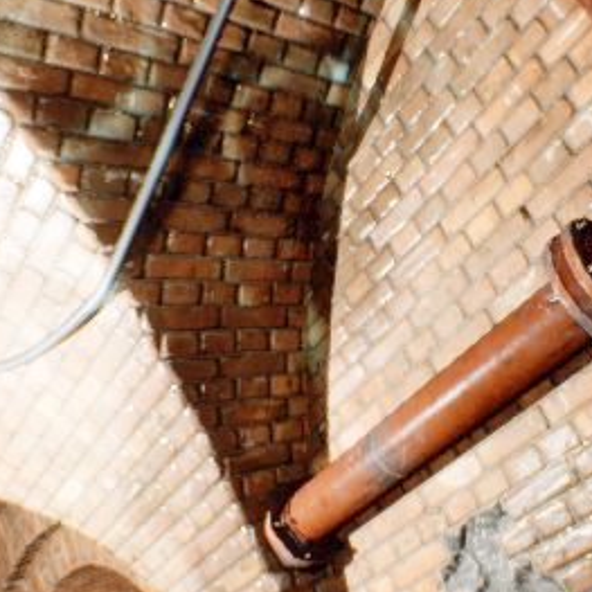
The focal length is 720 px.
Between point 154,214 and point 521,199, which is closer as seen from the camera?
point 521,199

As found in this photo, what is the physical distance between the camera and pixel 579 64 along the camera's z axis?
2.06 m

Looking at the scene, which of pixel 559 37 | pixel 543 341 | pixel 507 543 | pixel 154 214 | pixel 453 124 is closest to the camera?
pixel 543 341

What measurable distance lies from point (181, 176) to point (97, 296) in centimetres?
50

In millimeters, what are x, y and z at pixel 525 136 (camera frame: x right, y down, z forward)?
(739, -513, 2211)

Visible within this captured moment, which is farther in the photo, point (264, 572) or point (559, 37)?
point (264, 572)

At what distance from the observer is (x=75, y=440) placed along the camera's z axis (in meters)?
3.16

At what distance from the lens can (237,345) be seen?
2.88 m

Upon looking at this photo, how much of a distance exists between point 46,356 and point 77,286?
42cm

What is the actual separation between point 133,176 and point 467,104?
1.15m

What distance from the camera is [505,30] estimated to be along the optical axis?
2.28m

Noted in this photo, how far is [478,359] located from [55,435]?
1.91m

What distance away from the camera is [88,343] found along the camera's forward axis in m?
2.81

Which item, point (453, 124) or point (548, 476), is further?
point (453, 124)

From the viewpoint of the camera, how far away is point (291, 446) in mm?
3000

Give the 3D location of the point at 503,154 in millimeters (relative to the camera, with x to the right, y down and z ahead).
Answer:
(686, -467, 2282)

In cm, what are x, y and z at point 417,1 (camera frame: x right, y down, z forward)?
(45, -108, 259)

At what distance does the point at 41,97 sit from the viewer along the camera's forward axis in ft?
7.52

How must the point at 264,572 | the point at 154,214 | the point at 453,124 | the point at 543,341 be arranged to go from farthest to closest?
the point at 264,572
the point at 154,214
the point at 453,124
the point at 543,341

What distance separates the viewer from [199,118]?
259 centimetres

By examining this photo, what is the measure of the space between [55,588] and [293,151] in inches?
154

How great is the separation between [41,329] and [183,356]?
54 centimetres

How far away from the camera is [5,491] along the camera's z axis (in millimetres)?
3593
